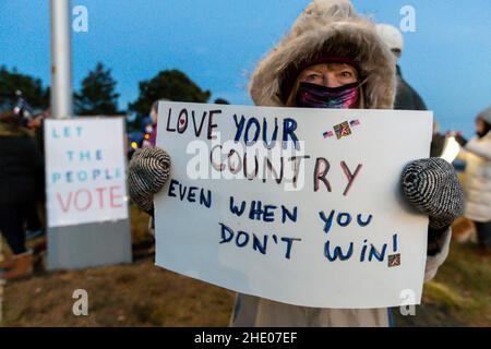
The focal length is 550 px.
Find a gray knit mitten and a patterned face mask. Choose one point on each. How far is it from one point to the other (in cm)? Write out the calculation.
Gray knit mitten: at (433, 191), depth: about 103.5 cm
Patterned face mask: at (327, 96), depth: about 122.0 cm
Difference in the image plane: about 26.7 cm
Depth difference = 122.0 - 103.5 = 18.5 cm
Distance = sqrt(difference in the image plane^2 + depth difference^2) = sqrt(26.7^2 + 18.5^2) = 32.5 cm
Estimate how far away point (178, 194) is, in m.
1.207
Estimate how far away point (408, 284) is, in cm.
111.4
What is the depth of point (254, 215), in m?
1.151
